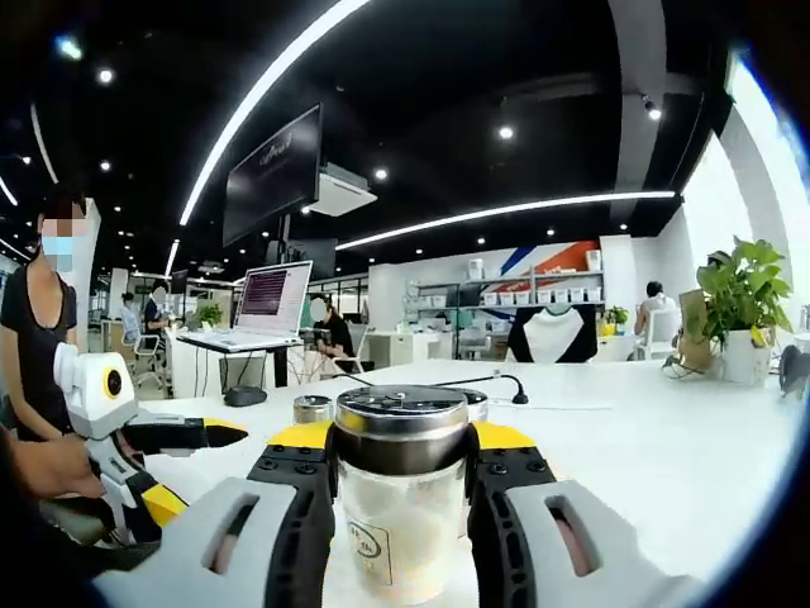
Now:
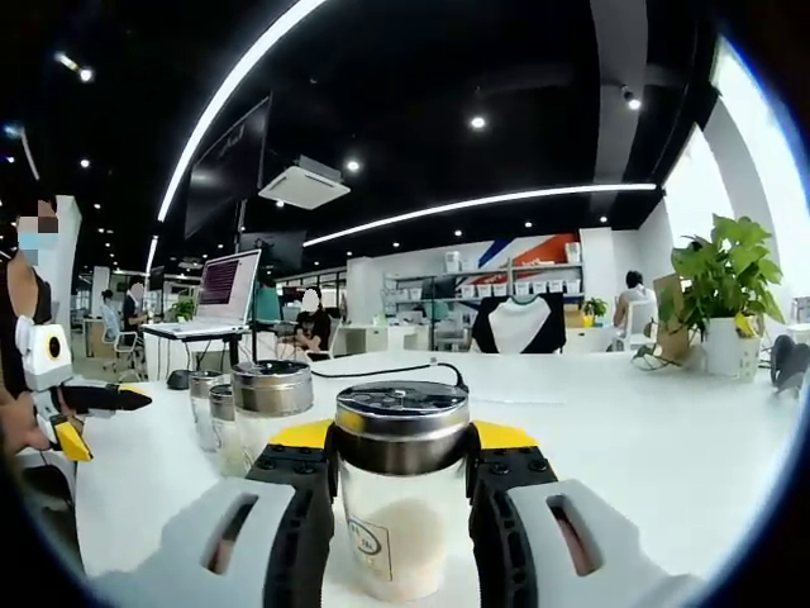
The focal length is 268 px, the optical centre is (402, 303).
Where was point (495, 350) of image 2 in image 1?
[530, 359]
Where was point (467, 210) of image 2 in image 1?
[490, 219]
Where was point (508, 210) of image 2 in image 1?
[530, 219]
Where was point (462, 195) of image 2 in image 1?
[486, 204]
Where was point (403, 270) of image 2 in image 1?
[425, 277]
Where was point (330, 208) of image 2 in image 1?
[356, 215]
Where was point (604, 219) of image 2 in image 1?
[624, 227]
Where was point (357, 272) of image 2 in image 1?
[380, 279]
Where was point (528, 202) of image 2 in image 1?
[550, 210]
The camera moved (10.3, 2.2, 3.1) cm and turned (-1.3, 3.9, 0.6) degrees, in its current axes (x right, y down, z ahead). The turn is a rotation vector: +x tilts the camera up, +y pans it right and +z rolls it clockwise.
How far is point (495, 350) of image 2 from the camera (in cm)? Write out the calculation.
Match in image 1: (530, 359)
Lens distortion: too large to triangulate
Depth ≈ 111.8 cm
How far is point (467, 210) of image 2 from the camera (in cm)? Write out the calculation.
Match in image 1: (490, 219)
Lens distortion: small
With the camera's turn undone = (490, 219) rotated by (1.3, -3.9, -0.6) degrees = (470, 213)
Shift in x = 470 − 467 = 3 px, too small to triangulate
Depth ≈ 485.2 cm
